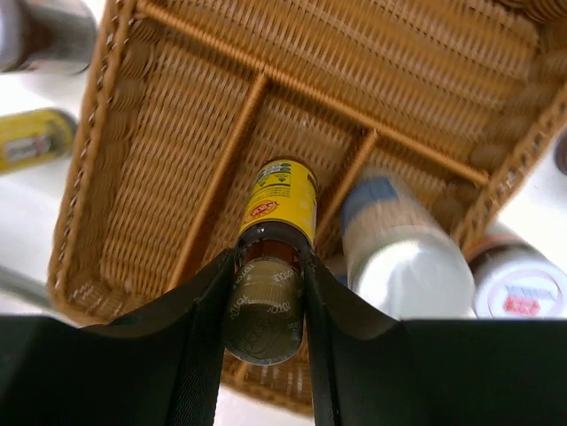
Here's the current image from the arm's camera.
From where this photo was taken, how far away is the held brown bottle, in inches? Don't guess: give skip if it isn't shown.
Roughly 7.2 in.

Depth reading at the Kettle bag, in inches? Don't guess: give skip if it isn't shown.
skip

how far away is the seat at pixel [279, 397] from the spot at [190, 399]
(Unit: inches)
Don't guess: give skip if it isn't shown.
skip

